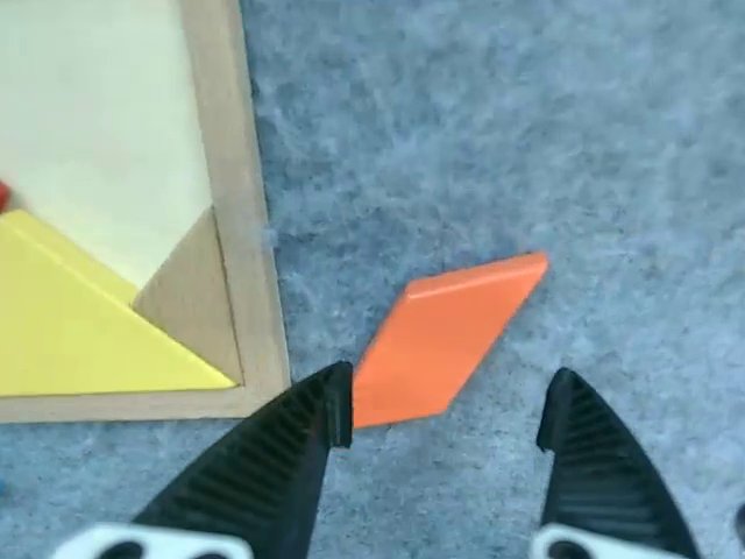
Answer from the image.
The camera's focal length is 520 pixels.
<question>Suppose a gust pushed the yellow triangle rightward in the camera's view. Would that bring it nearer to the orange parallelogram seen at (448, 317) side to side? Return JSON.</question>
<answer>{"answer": "yes"}</answer>
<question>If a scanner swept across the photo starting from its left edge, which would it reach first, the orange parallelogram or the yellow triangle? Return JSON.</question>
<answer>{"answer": "the yellow triangle"}</answer>
